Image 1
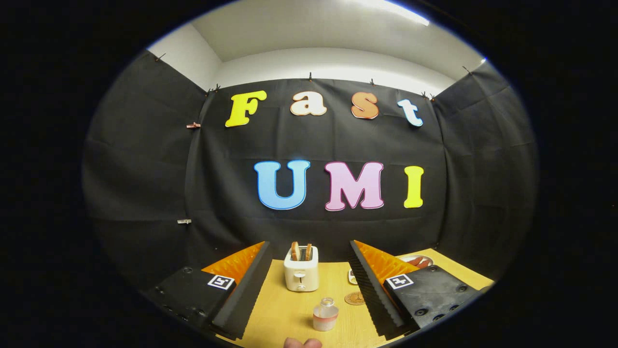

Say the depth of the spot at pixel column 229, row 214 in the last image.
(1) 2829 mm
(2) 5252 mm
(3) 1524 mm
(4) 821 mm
4
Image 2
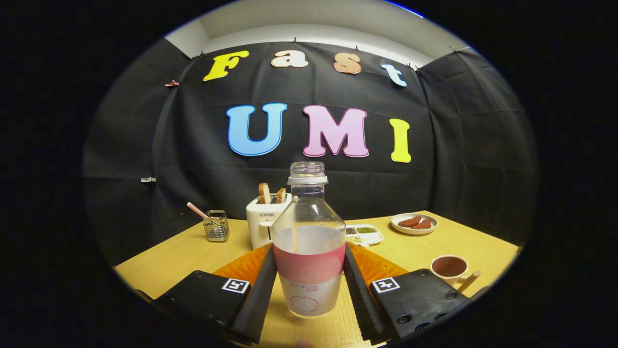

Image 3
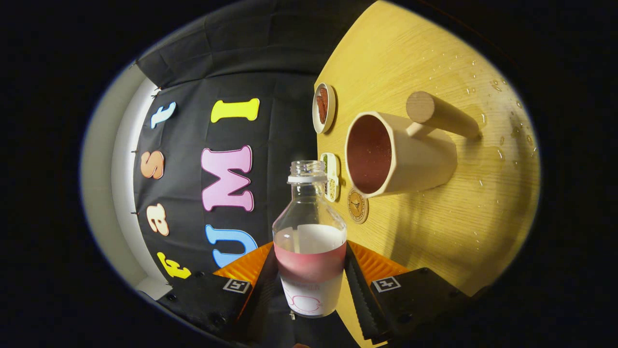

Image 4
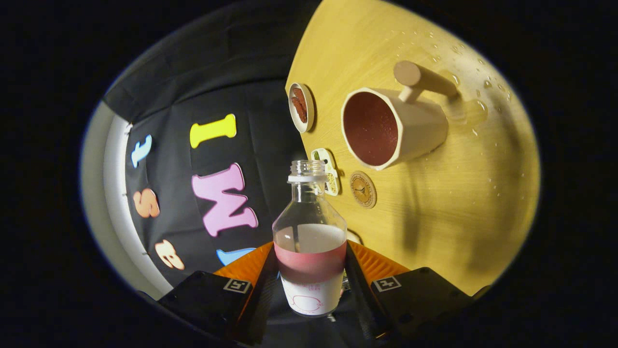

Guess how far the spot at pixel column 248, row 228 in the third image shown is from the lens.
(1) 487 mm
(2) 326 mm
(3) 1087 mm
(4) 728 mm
4
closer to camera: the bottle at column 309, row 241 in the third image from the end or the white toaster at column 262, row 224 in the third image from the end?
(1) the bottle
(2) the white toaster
1
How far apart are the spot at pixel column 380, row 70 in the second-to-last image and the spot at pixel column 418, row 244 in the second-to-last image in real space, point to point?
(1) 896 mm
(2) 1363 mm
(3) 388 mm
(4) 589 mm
3
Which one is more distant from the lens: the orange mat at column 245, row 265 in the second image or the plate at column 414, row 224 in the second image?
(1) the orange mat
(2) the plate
2
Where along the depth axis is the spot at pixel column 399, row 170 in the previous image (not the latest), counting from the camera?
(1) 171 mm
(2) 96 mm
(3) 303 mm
2
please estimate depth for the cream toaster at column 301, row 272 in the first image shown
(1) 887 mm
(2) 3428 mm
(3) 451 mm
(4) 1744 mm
3
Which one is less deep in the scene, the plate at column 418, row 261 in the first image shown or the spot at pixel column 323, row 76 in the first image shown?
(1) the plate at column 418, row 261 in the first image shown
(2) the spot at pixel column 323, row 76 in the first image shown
1
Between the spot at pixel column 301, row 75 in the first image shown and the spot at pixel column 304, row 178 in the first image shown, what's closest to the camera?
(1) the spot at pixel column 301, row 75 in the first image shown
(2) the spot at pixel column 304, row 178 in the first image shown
2
